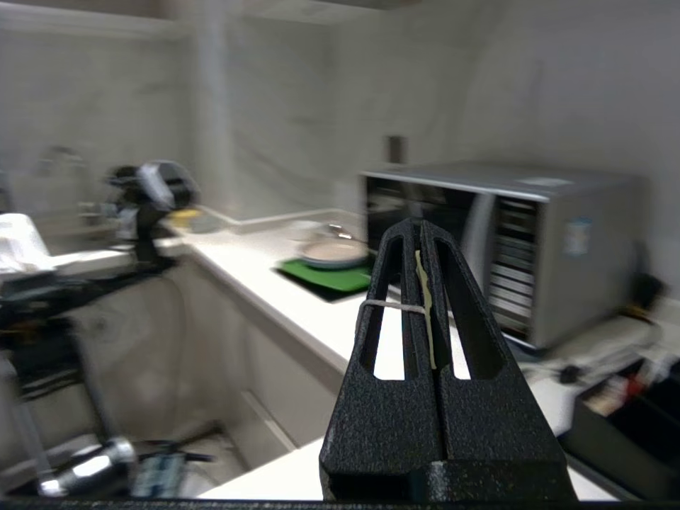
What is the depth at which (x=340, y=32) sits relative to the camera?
5.338ft

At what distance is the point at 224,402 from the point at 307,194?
850 millimetres

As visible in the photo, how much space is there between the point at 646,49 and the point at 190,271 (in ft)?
4.891

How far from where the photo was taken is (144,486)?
1.347m

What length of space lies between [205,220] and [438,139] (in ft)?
3.104

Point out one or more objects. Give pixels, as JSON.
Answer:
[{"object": "pale string", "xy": [395, 305]}]

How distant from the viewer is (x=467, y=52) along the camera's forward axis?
116.4 cm

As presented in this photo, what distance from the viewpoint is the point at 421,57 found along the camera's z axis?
130.7 cm

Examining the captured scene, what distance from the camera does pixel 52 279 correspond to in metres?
1.183

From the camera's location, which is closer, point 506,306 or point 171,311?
point 506,306

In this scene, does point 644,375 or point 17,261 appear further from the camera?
point 17,261

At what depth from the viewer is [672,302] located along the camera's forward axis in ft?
2.787

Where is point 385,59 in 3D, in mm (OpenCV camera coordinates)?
(146, -614, 1451)

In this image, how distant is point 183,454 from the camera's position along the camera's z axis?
1.488 m

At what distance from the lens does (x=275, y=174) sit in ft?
5.710

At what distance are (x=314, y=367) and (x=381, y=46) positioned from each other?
1023mm

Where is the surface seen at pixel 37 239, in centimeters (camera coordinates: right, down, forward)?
(-82.0, -4.1, 131.9)

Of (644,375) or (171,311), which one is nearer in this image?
(644,375)
